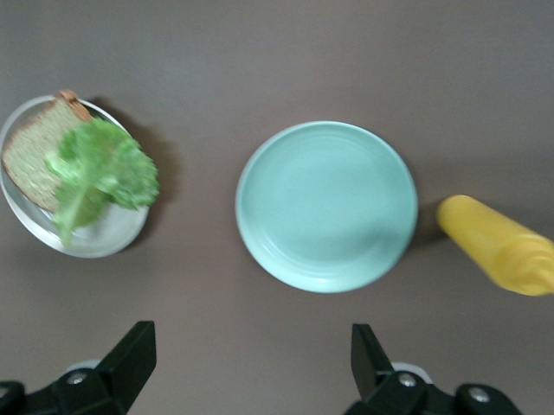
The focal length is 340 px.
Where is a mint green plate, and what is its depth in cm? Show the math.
Pixel: (325, 207)
Edge pixels: (235, 206), (416, 206)
Span in the image = 416 − 235 = 181 px
True span ≈ 20.0 cm
Depth = focal length × true span ÷ span in the image = 340 × 20.0 ÷ 181 = 37.6 cm
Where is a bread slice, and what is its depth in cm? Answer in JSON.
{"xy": [37, 138], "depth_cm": 38.4}
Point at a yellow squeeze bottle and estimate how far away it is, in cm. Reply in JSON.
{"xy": [514, 255], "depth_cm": 24.4}
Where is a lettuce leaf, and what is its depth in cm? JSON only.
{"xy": [102, 168], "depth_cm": 37.4}
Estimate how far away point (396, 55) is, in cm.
34.8
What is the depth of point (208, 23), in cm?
36.3
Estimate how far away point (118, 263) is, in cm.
46.0
